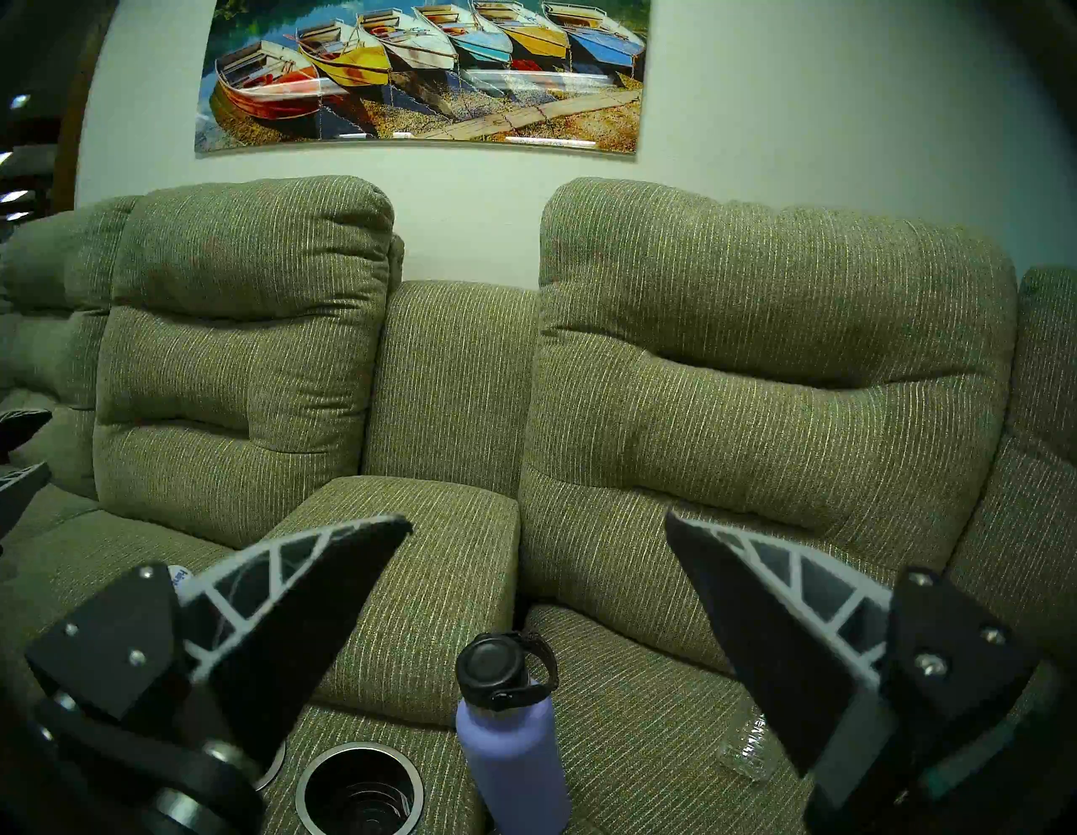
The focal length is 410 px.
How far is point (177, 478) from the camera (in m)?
0.63
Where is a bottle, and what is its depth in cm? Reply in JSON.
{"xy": [506, 735], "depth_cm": 25.0}
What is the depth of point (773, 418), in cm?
50.5
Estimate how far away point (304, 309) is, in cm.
64.1
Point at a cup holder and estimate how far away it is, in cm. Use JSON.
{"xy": [360, 787], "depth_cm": 31.0}
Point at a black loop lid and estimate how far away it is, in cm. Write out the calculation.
Location: (491, 671)
Opposite edges: (501, 633), (512, 708)
Size in the image = sqrt((512 - 501)**2 + (708 - 633)**2) = 76 px
True size ~ 4.8 cm
Distance = focal length * true size / size in the image = 410 * 4.8 / 76 = 25.9 cm
